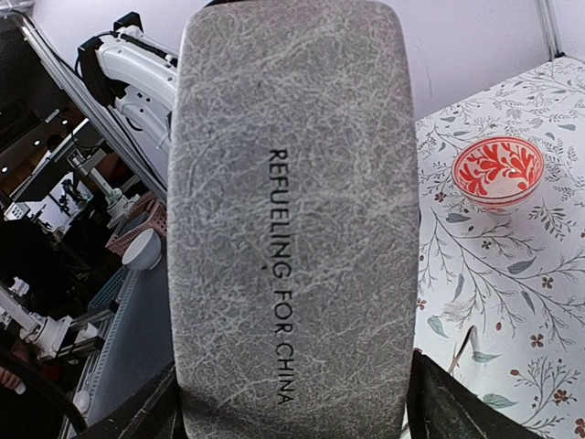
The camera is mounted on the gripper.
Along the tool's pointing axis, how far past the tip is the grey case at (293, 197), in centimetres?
Approximately 0.6 cm.
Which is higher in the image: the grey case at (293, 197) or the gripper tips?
The grey case at (293, 197).
